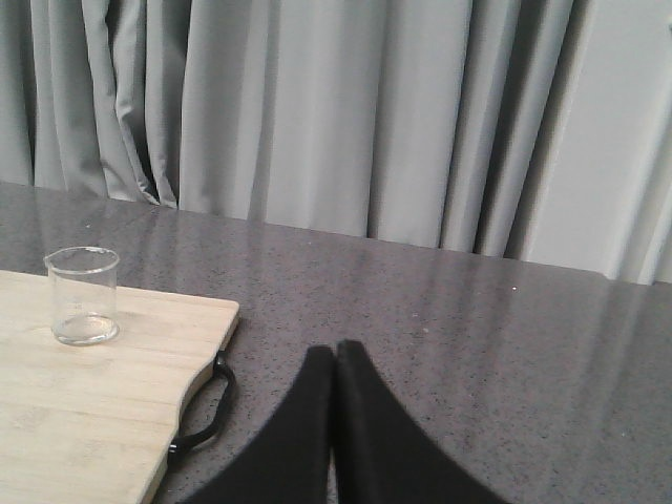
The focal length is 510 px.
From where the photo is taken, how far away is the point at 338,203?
0.775 meters

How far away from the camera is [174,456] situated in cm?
30.2

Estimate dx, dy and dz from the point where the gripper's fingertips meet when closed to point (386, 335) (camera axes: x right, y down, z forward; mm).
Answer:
(45, 60, 382)

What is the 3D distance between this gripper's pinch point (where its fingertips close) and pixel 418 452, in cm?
4.6

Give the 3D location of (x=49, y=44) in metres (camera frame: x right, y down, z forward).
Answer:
(-0.403, -0.273, 0.721)

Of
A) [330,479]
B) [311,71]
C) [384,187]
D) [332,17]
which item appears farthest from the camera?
[384,187]

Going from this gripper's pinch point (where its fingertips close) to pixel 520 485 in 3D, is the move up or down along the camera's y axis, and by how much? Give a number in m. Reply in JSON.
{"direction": "down", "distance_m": 0.125}

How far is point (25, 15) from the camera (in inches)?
29.82

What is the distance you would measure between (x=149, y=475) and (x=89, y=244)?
41.3 cm

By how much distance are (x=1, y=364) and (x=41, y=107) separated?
1.775ft

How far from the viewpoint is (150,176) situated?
2.571 feet

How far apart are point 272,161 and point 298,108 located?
92mm

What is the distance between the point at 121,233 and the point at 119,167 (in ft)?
0.533

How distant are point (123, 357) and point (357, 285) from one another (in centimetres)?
29.5

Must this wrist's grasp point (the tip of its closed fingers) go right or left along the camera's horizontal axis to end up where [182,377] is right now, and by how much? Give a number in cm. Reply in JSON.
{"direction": "left", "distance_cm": 11.1}

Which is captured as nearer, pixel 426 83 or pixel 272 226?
pixel 426 83

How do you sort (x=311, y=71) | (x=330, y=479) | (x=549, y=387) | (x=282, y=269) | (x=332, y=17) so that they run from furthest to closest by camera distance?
(x=311, y=71), (x=332, y=17), (x=282, y=269), (x=549, y=387), (x=330, y=479)

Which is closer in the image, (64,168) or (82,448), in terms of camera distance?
(82,448)

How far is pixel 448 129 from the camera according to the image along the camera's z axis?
72.6cm

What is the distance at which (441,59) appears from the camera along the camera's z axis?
701 mm

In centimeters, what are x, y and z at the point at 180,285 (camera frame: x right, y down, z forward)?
(-16.9, 4.7, 54.5)

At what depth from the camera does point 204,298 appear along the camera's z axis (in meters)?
0.481

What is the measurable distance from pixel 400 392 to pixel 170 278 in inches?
11.18

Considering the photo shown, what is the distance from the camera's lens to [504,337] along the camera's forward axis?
1.736 ft

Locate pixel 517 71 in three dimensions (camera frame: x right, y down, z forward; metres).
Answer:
(0.246, -0.235, 0.719)

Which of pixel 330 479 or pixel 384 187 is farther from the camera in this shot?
pixel 384 187

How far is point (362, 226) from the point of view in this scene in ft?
2.582
